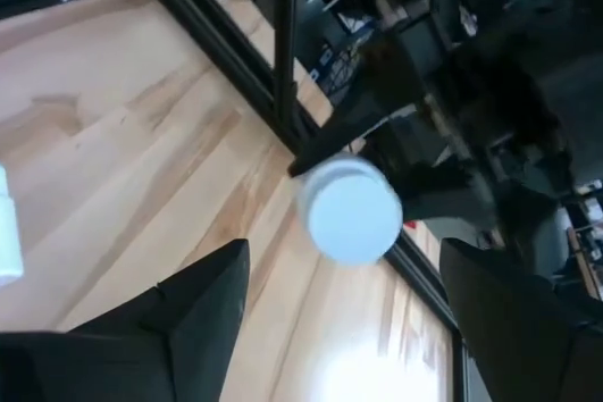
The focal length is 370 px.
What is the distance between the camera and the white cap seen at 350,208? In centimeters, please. Roughly 14.0 centimeters.
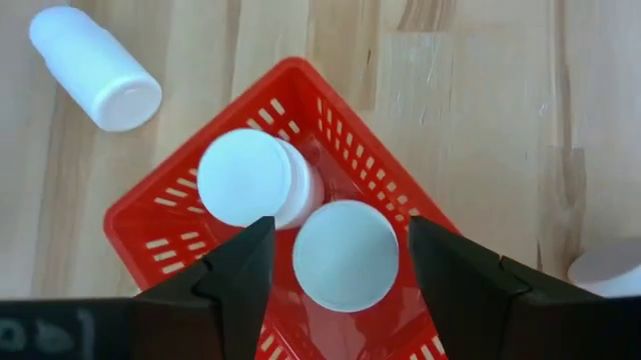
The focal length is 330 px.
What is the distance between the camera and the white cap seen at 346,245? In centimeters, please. Roughly 10.9 centimeters.
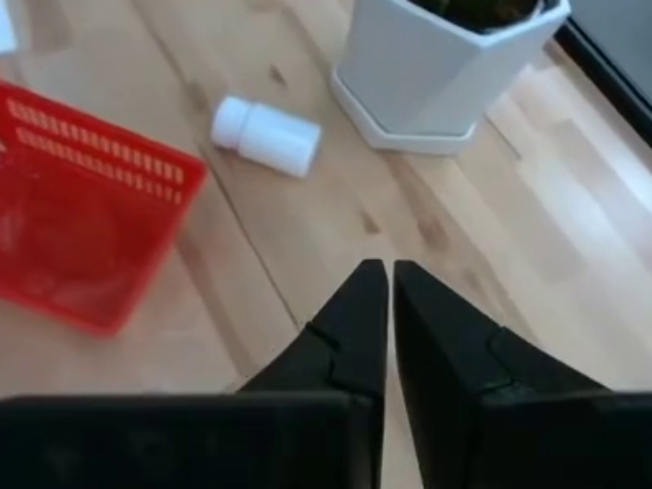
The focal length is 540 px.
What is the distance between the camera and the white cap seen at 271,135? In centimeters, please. Roughly 36.2 centimeters.
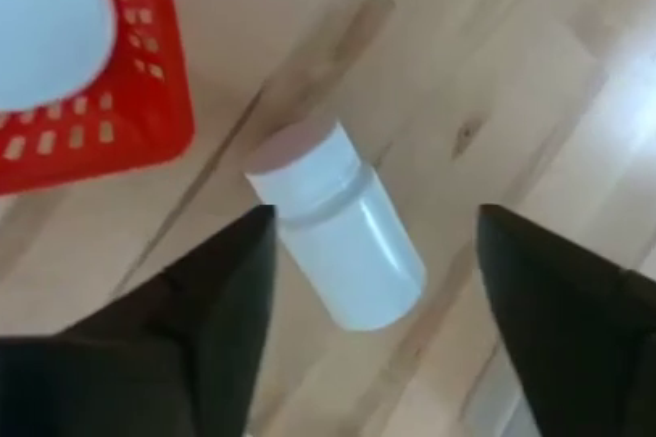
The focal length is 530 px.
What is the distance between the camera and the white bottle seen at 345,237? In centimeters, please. Roughly 16.8 centimeters.
